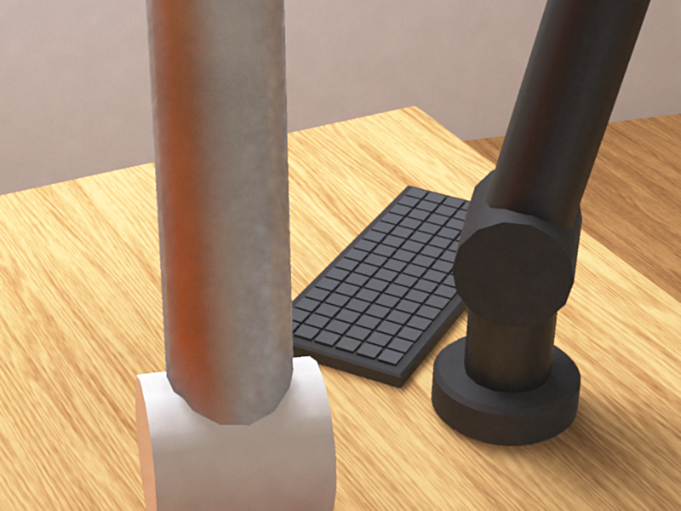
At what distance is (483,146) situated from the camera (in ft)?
11.38

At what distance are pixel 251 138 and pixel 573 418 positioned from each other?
0.53 m

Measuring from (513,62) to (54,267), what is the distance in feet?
6.87

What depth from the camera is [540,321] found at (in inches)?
47.77

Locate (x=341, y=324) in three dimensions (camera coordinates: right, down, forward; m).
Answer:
(0.001, 0.057, 1.378)

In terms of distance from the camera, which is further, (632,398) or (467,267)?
(632,398)

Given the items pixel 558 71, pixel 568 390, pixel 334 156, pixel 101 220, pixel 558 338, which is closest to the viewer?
pixel 558 71

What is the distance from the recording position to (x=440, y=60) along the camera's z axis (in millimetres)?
3378

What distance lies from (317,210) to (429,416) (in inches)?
13.47

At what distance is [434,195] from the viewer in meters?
1.58

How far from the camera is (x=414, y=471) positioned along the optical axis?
4.058ft

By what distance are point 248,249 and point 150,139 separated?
241.6 cm

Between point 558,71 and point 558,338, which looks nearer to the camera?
point 558,71

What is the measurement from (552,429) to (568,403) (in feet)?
0.08

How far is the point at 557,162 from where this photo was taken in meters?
1.16

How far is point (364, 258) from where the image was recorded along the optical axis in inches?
58.12

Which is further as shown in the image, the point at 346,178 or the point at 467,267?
the point at 346,178

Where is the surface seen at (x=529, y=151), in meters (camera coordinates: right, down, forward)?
(0.133, -0.073, 1.167)

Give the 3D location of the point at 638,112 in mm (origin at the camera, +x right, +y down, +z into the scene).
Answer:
(648, -310, 3601)

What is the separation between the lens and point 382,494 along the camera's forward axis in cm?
121.2

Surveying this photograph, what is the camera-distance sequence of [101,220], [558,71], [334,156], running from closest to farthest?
[558,71], [101,220], [334,156]

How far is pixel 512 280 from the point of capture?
1201mm

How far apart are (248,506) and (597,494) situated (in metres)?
0.39
